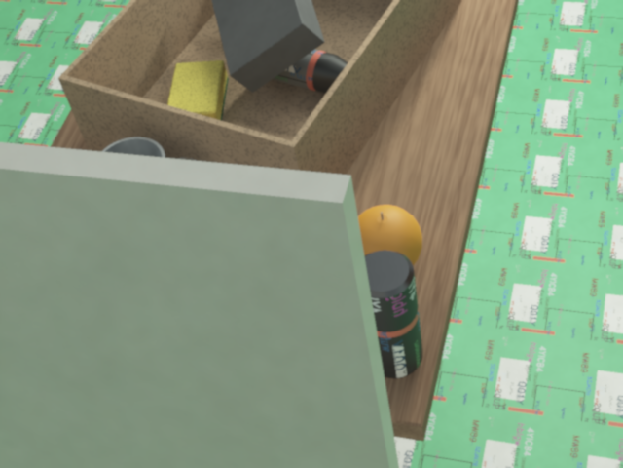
Q1. Depth of point (106, 4) minus depth of the sponge near (200, 88) (feet)? A rough figure will do.
A1. 5 feet.

Q2. Is it the case that point (415, 42) is closer to the camera than point (137, 460)? Yes or no?
A2. no

Q3. camera to point (59, 104) distance pls
[feet] A rough figure will do.
A3. The camera is 8 feet from point (59, 104).

Q4. camera to point (618, 448) distance pls
[feet] A rough figure will do.
A4. 6 feet or so.

Q5. Tell me: the can near (395, 311) or point (225, 148), which is nearer the camera?
A5. Should be the can near (395, 311).

Q6. What's the depth of point (413, 222) in this frame (feet)? A rough figure will do.
A6. 3 feet from the camera.

